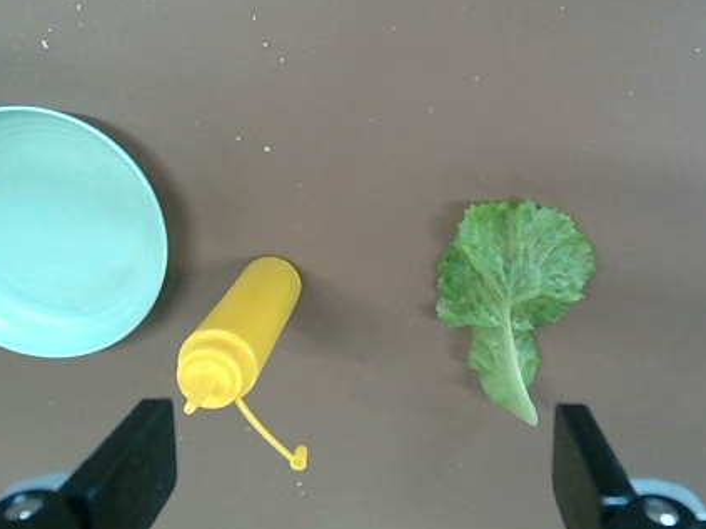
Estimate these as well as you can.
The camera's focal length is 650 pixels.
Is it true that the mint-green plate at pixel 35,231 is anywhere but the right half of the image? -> Yes
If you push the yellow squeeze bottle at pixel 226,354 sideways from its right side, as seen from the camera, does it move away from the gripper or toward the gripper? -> Away from the gripper
